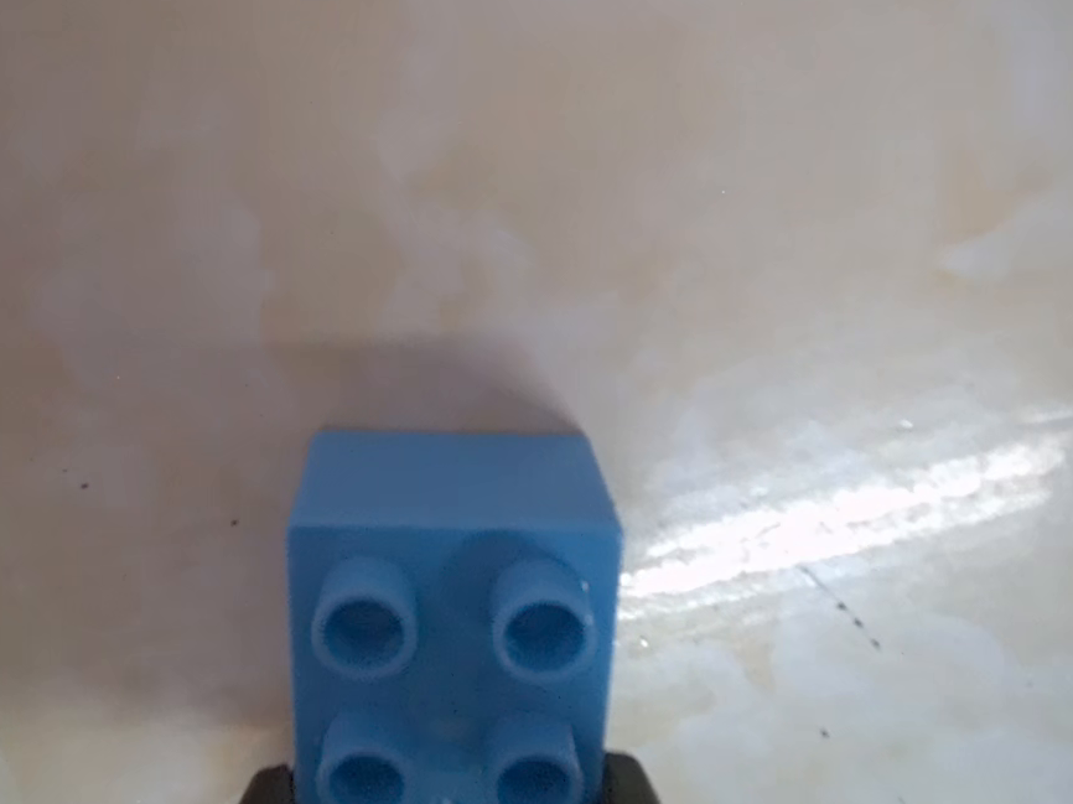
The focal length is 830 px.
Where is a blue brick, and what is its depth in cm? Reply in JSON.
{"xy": [456, 545], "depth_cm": 7.7}
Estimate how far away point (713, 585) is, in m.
0.099
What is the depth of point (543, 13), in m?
0.081
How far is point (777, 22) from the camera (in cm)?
8.1
